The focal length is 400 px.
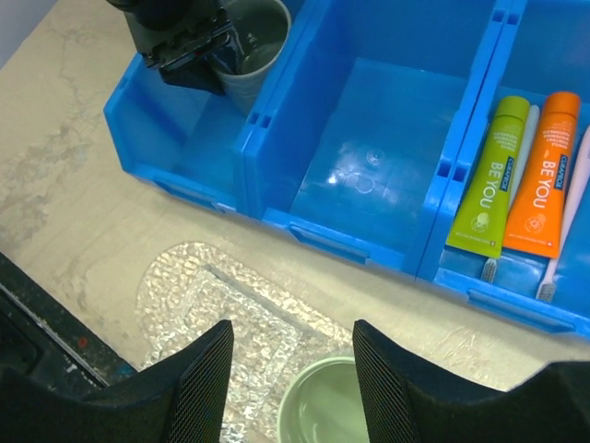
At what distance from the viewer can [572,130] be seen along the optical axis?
0.347 m

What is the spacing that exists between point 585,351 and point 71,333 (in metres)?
0.491

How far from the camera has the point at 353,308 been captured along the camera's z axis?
368mm

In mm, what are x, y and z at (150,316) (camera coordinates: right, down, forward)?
(-149, 98, 413)

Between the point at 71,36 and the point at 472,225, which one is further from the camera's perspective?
the point at 71,36

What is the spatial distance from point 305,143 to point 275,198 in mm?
68

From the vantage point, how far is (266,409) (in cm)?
35.6

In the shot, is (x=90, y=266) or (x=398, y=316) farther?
(x=90, y=266)

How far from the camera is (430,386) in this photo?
77 millimetres

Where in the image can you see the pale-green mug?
(321, 406)

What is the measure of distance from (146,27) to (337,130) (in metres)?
0.206

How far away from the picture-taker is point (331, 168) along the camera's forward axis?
1.365 ft

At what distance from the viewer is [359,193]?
1.312ft

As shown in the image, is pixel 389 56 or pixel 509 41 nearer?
pixel 509 41

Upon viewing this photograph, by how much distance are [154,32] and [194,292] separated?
21.0cm

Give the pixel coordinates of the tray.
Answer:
[178,285]

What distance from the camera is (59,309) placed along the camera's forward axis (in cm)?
44.4

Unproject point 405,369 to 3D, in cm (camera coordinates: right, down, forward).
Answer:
(2.5, 3.3, 8.9)

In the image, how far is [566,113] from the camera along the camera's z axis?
349mm
